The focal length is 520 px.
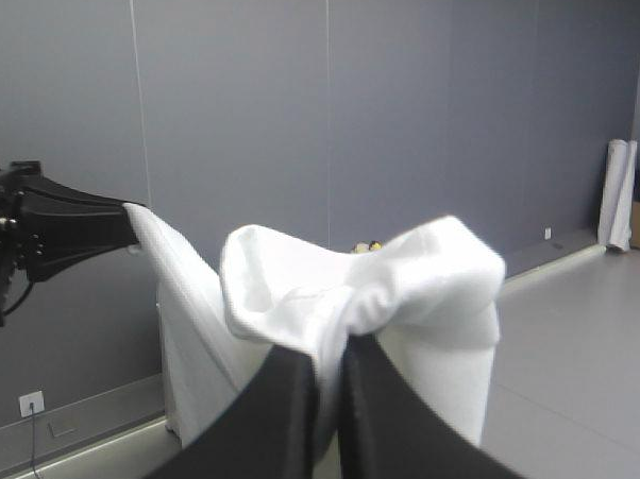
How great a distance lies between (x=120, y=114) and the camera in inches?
33.10

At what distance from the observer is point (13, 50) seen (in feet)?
2.389

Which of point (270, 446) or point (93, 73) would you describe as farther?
point (93, 73)

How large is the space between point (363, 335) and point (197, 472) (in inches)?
1.95

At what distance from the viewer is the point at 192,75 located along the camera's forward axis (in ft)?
2.951

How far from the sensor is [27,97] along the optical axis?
29.68 inches

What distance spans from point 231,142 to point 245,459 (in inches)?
37.45

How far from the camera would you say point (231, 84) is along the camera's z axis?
0.952 m

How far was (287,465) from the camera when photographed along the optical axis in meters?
0.066

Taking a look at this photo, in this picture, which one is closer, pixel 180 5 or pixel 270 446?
pixel 270 446

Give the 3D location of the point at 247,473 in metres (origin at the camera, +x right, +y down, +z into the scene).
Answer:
(-0.009, 0.028, 0.064)

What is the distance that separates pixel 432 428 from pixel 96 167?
2.827 ft

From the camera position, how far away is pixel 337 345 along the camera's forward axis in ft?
0.341

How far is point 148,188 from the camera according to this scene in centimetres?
90.1

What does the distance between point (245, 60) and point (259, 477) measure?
3.195 ft

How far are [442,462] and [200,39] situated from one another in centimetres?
93.1

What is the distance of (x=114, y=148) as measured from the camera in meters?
0.848

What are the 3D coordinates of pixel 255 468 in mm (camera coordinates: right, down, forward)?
(-8, 28, 65)

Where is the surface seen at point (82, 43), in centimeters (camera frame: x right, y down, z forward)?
(-35.6, -29.5, 78.0)

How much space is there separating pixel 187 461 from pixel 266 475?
1.1 centimetres
